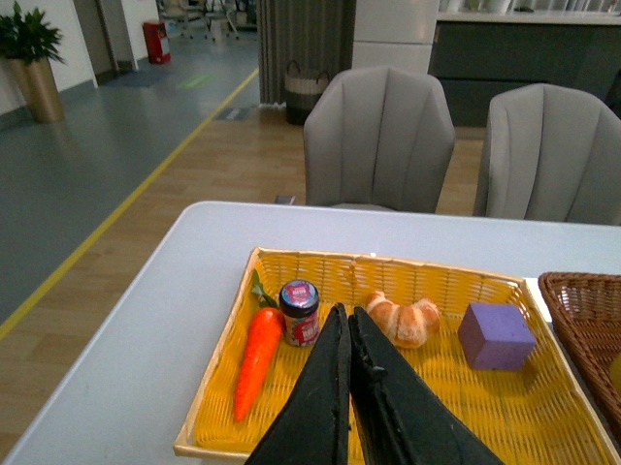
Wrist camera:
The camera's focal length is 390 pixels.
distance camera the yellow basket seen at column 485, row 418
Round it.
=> 42 cm.
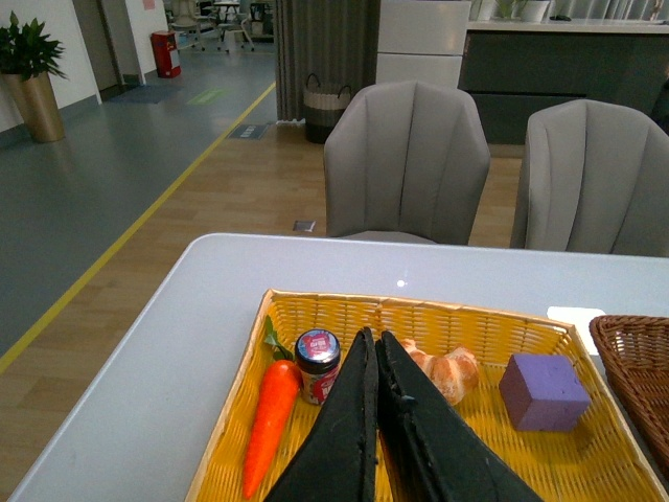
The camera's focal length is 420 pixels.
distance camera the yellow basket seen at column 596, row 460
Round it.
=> 40 cm.
